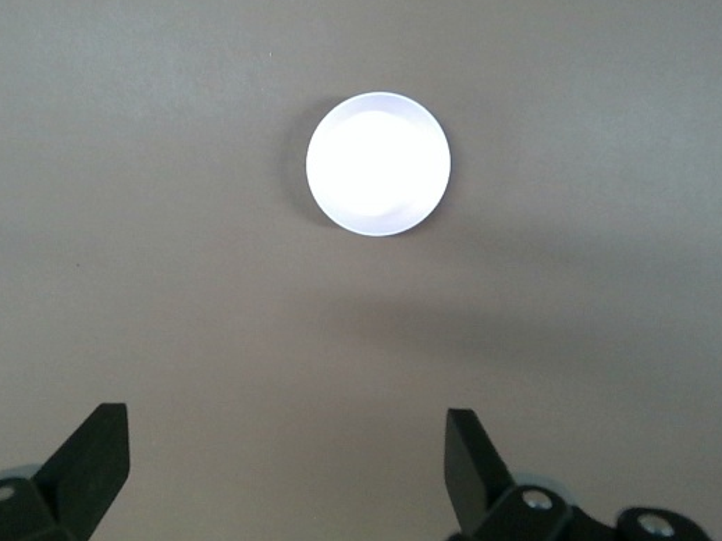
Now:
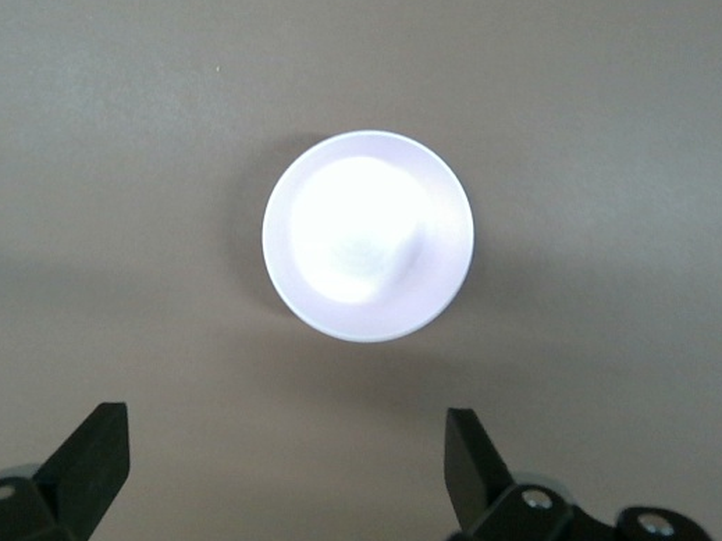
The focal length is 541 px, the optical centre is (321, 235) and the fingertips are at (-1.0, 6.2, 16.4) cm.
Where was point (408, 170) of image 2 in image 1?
[406, 120]
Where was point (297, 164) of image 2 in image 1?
[325, 120]
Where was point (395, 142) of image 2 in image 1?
[396, 100]
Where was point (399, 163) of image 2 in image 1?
[400, 115]
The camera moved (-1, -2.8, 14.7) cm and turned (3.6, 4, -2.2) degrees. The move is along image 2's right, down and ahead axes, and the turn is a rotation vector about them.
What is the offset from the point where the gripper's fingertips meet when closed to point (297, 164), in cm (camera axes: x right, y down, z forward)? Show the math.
Same point in image 1: (325, 120)
Lens distortion: small
With the camera's turn undone = (325, 120) rotated by (-3.6, -4, 2.2) degrees = (291, 154)
Shift in y = 154 − 164 = -10 px
Pixels from centre = 154 − 235 = -81 px
Depth = (focal length × move down − pixels from centre × move ahead) / shift = (541 × (-2.8) − (-81) × 14.7) / (-10) = (-1514.8 − (-1190.7)) / (-10) = -324.1 / (-10) = 32.4 cm
Right of the camera = (x − centre x) × depth / focal length = (297 − 321) × 32.4 / 541 = -1.4 cm
Down from the camera = (y − centre y) × depth / focal length = (164 − 235) × 32.4 / 541 = -4.3 cm
From the fingertips = (right, down, depth) − fingertips = (-1.4, -4.3, 32.4) − (-1.0, 6.2, 16.4) = (-0.4, -10.5, 16.0) cm
Between the fingers? no
